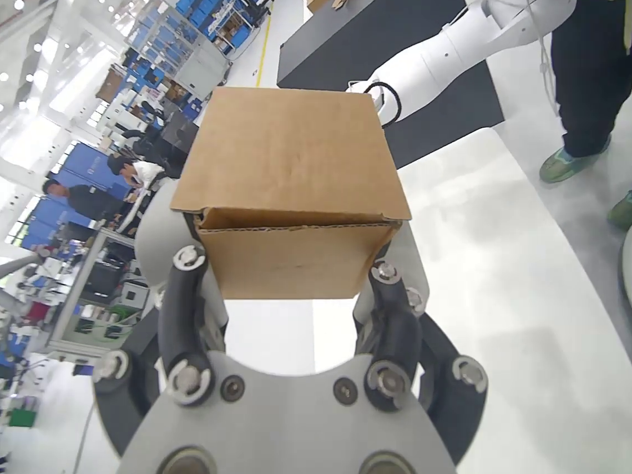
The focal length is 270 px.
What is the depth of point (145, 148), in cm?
339.0
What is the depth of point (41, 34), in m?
5.446
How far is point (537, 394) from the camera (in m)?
0.384
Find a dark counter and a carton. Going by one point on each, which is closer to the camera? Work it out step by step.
Dark counter: at (385, 19), depth ≈ 92.9 cm
Carton: at (291, 185), depth ≈ 9.9 cm
Depths: 9.9 < 92.9
Closer to the camera: carton
